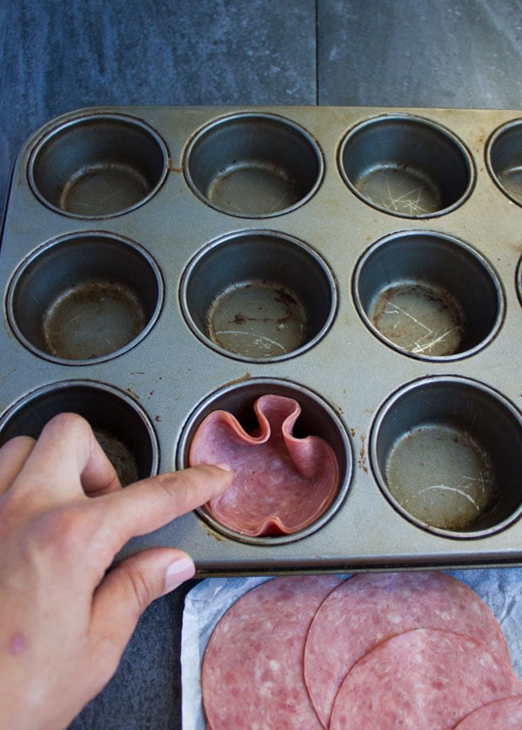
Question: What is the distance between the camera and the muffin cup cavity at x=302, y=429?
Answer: 40.4 cm, roughly.

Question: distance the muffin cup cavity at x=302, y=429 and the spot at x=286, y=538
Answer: roughly 6.2 cm

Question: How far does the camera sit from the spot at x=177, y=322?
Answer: I'd say 40.2 cm.

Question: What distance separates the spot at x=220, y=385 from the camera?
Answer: Approximately 38.6 cm.

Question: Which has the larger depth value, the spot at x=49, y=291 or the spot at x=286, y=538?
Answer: Farther: the spot at x=49, y=291

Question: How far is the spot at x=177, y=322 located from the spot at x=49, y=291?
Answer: ~7.3 cm

